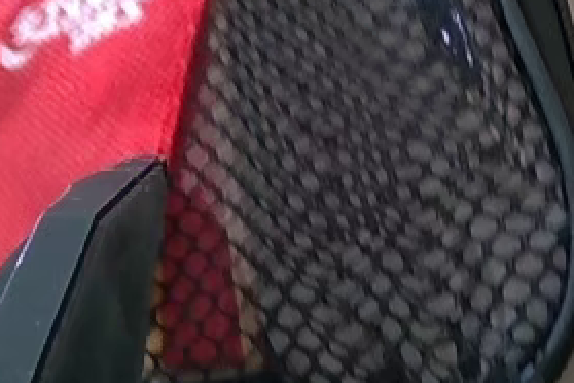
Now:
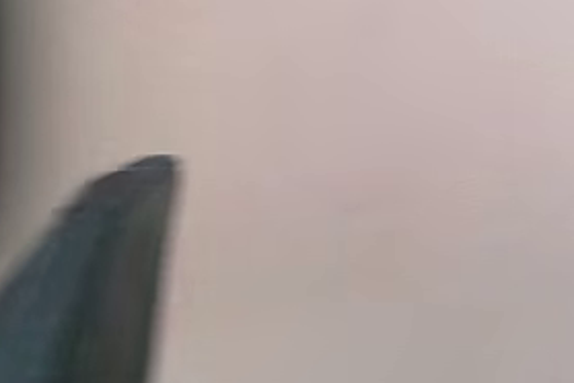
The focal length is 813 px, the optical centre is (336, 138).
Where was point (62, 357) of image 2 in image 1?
on the gripper
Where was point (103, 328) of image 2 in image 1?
on the gripper
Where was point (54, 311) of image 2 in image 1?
on the gripper
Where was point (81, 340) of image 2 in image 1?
on the gripper
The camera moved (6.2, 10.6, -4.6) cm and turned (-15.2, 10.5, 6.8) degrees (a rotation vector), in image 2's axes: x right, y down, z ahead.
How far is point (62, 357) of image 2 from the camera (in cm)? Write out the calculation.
Match in image 1: it moves with the camera, so can't triangulate
Depth ≈ 8.2 cm
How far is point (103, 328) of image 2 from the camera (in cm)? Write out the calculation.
Match in image 1: it moves with the camera, so can't triangulate
Depth ≈ 9.3 cm
